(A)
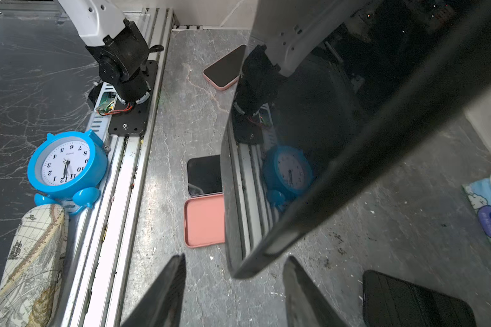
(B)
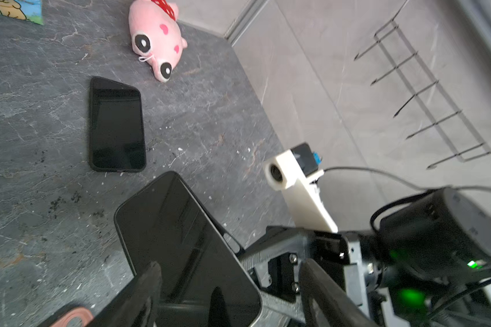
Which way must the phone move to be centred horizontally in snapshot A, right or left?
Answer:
Left.
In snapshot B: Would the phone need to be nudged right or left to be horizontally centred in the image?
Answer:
Right.
